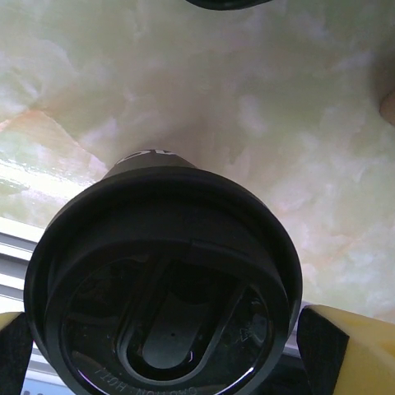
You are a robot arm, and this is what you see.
The up/down move of the end effector in its own frame that lines it up with the takeout coffee at <164, 304> is 1.1 cm up.
